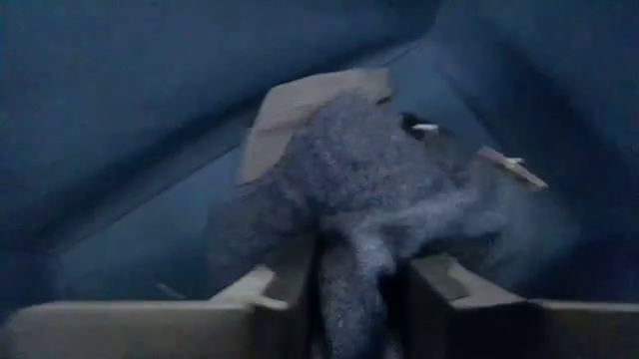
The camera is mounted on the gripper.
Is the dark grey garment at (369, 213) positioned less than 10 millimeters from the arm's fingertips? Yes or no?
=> no
